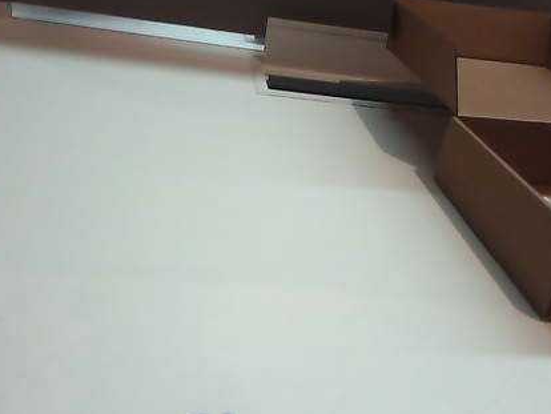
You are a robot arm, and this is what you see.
- proximity winner pixel 344,378 vs pixel 474,241: Pixel 344,378
- measured depth of pixel 261,314: 35 cm
- pixel 254,248 depth: 40 cm
- sensor-to-pixel 550,300 distance: 38 cm
- est. distance pixel 296,272 to pixel 254,248: 3 cm
- pixel 542,234 depth (from camera): 39 cm
- range to pixel 296,272: 39 cm
